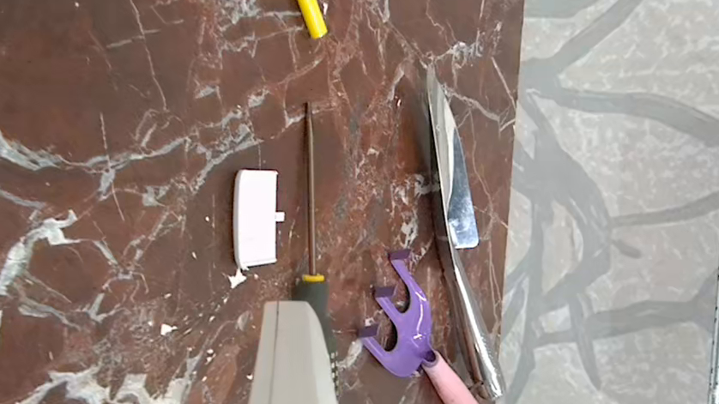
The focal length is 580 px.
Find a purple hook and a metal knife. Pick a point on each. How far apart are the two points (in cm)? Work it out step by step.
Purple hook: pixel (410, 355), depth ≈ 45.2 cm
Metal knife: pixel (456, 212), depth ≈ 47.6 cm
Difference in the image plane ≈ 11.3 cm
Depth difference = 47.6 − 45.2 = 2.4 cm
Total distance = √(difference in the image plane² + depth difference²) = √(11.3² + 2.4²) = 11.6 cm
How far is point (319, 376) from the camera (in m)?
0.112
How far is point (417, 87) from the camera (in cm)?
45.2
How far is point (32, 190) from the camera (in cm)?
22.4
